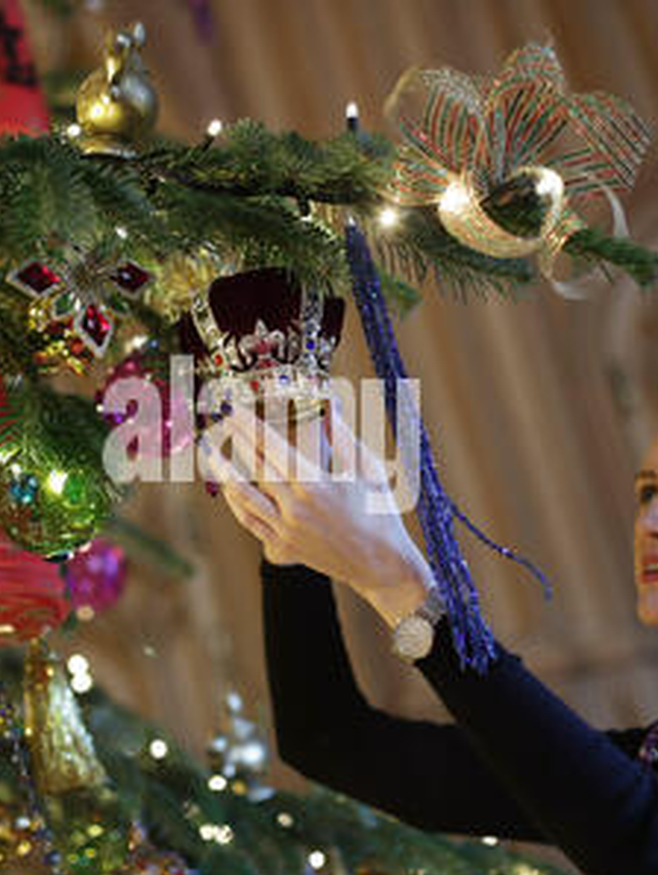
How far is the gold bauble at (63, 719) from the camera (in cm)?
119.5
